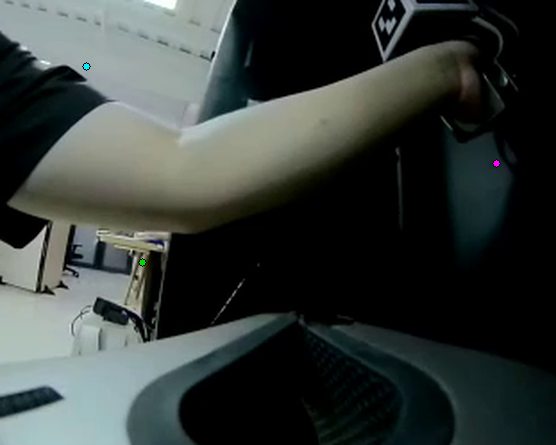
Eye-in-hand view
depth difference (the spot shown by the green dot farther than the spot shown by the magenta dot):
1.87 metres
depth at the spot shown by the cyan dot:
2.27 metres
